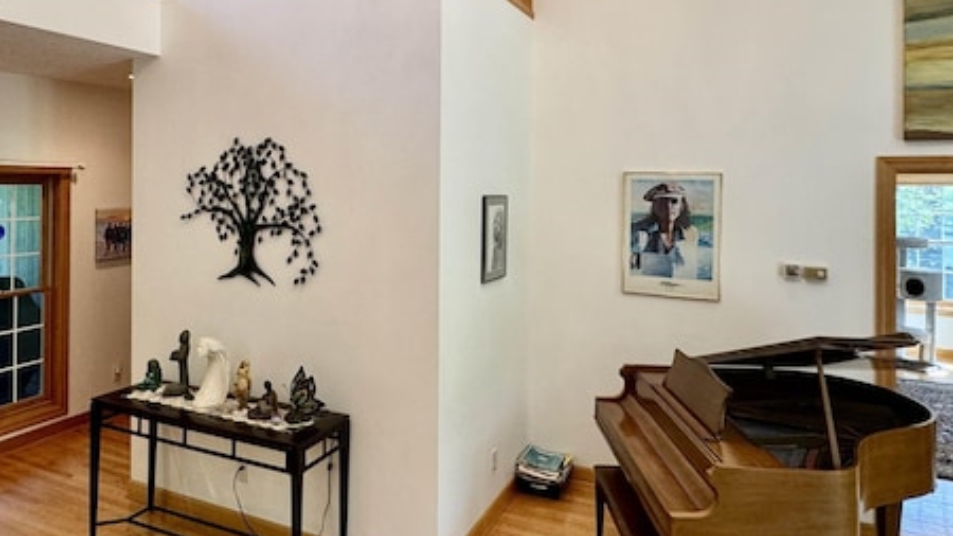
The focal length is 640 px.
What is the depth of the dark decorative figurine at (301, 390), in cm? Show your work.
Opposite edges: (302, 365), (293, 423)
Real span ≈ 28.3 cm
Apparent span = √((302 - 293)² + (423 - 365)²) = 59 px
Distance from the camera = focal length × real span / apparent span = 640 × 28.3 / 59 = 307.0 cm
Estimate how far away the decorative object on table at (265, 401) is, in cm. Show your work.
Opposite edges: (265, 380), (265, 421)
Real span ≈ 20.3 cm
Apparent span = 421 - 380 = 41 px
Distance from the camera = focal length × real span / apparent span = 640 × 20.3 / 41 = 316.9 cm
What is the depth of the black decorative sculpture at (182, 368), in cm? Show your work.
Opposite edges: (186, 329), (177, 395)
Real span ≈ 36.6 cm
Apparent span = √((186 - 177)² + (395 - 329)²) = 67 px
Distance from the camera = focal length × real span / apparent span = 640 × 36.6 / 67 = 349.6 cm
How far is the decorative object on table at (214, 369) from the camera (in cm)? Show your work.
Opposite edges: (214, 338), (211, 410)
Real span ≈ 37.6 cm
Apparent span = √((214 - 211)² + (410 - 338)²) = 72 px
Distance from the camera = focal length × real span / apparent span = 640 × 37.6 / 72 = 334.2 cm
